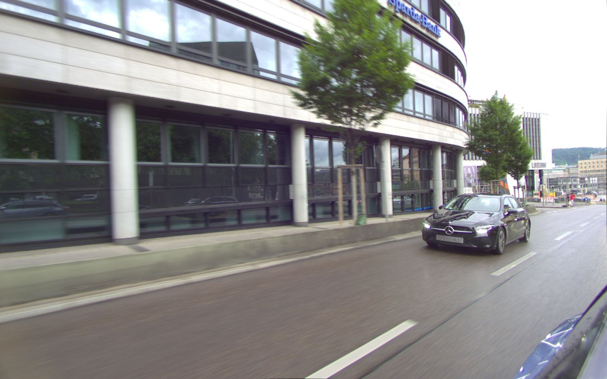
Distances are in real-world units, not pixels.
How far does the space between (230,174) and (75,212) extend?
18.0 feet

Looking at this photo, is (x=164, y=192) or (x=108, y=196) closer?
(x=108, y=196)

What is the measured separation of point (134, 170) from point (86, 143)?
195 inches

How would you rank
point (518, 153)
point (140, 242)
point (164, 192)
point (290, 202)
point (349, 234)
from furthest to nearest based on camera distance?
point (518, 153) > point (290, 202) > point (164, 192) > point (140, 242) > point (349, 234)

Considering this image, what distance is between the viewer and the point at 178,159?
12.3m

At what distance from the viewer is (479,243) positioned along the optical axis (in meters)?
7.16

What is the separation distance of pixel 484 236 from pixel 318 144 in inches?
616

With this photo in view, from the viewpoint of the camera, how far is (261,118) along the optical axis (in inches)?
537

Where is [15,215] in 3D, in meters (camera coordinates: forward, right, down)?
(8.62, -7.80, 0.79)

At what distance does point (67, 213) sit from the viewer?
9382 millimetres

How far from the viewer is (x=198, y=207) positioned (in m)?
11.9

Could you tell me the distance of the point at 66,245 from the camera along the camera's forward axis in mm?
9320

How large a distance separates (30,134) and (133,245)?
790 centimetres

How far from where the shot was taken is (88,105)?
9.62 meters

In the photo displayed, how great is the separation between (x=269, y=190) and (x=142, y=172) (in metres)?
5.47

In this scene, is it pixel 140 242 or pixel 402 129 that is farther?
pixel 402 129

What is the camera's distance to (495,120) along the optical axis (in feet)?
62.6

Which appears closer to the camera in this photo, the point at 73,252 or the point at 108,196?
the point at 73,252

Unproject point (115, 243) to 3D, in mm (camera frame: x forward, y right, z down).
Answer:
(9671, -5670, 1717)

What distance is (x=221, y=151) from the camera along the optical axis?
56.7 feet

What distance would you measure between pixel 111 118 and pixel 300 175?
25.7ft

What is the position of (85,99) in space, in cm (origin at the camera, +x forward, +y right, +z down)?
(967, -660, -256)

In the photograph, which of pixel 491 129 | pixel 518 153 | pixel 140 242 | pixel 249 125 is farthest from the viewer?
pixel 518 153
